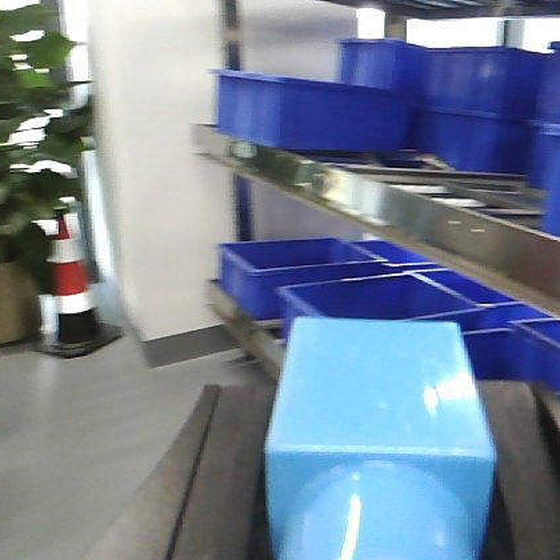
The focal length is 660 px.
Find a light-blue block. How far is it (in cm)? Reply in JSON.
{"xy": [382, 402], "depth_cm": 9.7}
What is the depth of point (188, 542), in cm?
8.0
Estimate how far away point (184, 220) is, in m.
2.473
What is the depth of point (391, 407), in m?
0.095
